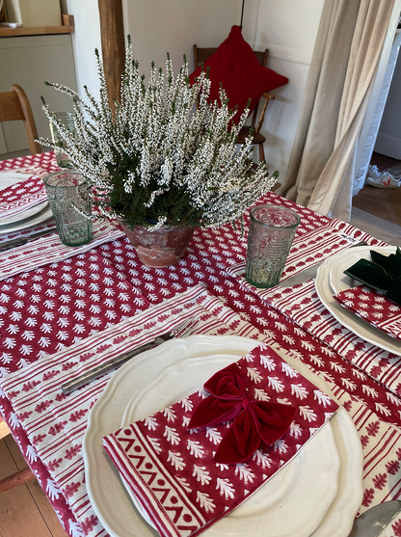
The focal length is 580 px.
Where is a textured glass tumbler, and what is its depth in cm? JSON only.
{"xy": [269, 244], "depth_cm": 78.1}
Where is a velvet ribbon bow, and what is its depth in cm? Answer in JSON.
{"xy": [242, 416], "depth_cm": 58.2}
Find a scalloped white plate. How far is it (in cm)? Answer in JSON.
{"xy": [281, 491], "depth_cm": 55.2}
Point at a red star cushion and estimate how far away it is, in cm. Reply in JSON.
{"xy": [239, 73], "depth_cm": 216.3}
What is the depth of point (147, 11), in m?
2.138
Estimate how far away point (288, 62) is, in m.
2.278
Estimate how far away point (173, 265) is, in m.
0.871
